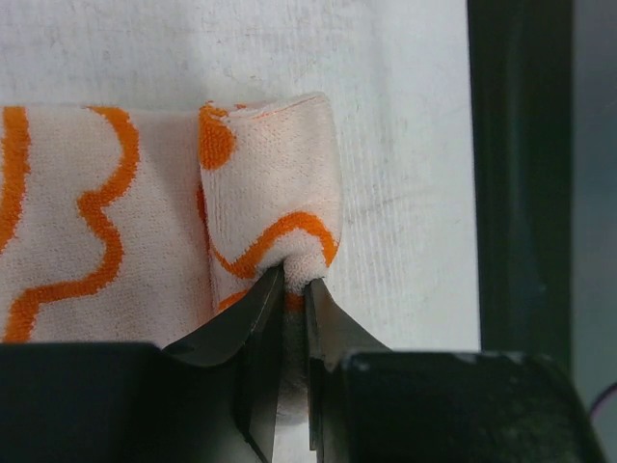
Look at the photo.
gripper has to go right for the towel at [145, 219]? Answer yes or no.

no

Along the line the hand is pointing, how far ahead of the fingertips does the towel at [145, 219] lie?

0.015 meters

